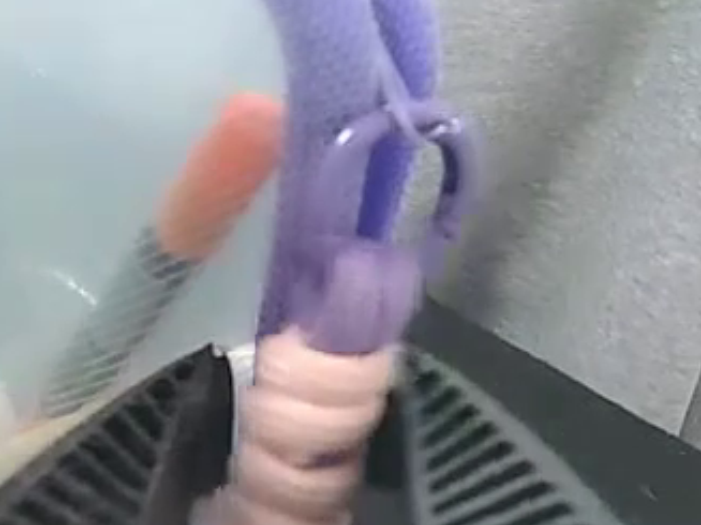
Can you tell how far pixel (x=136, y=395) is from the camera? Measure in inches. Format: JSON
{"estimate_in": 5}

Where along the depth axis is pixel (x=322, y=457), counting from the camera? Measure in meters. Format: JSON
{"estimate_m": 0.12}

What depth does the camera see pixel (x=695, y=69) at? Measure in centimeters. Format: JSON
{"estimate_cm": 47}

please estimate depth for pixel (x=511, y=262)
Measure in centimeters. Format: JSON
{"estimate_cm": 56}

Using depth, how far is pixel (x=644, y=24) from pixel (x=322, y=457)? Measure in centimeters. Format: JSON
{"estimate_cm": 41}

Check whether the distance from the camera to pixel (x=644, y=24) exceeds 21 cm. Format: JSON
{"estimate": true}

